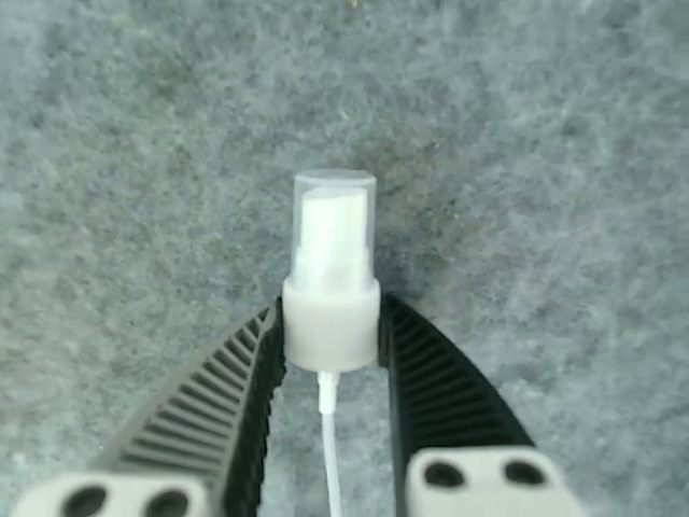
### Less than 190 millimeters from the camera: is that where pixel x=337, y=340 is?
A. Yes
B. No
A

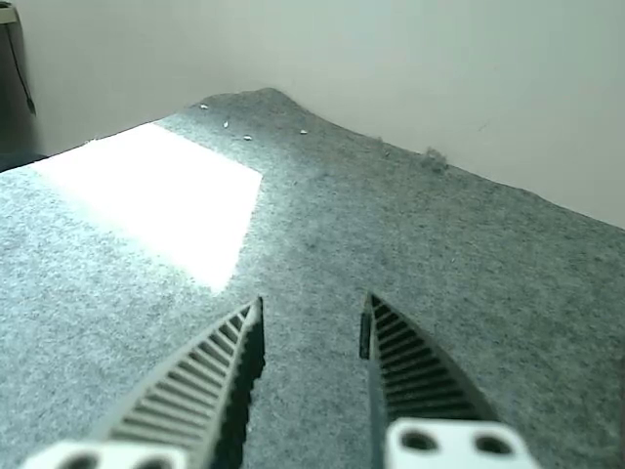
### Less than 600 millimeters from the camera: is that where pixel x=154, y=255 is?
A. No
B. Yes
B

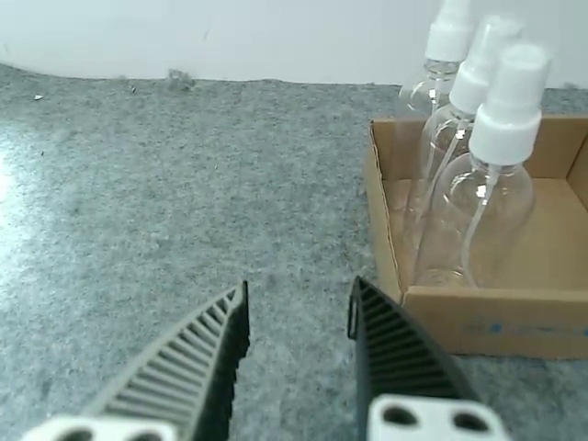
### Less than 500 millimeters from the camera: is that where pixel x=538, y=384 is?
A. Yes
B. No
A

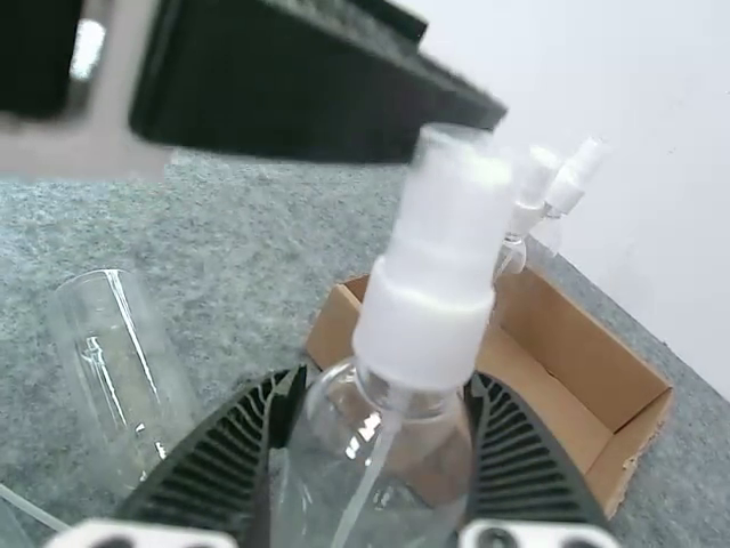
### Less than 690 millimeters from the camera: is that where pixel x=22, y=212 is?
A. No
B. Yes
B

